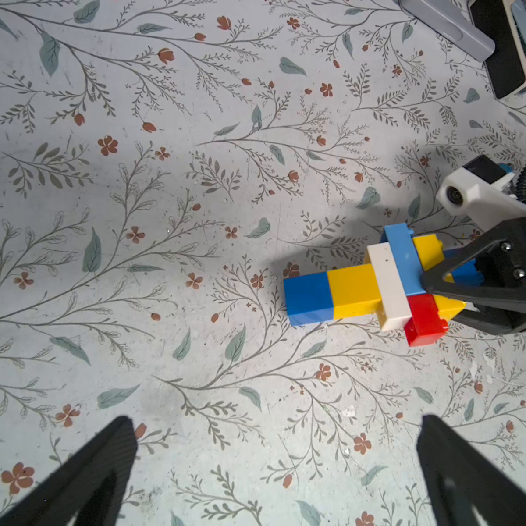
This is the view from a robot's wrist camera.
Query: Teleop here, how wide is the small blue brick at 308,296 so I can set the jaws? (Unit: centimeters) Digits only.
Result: 3.9
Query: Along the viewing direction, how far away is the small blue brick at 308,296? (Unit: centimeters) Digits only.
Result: 24.7
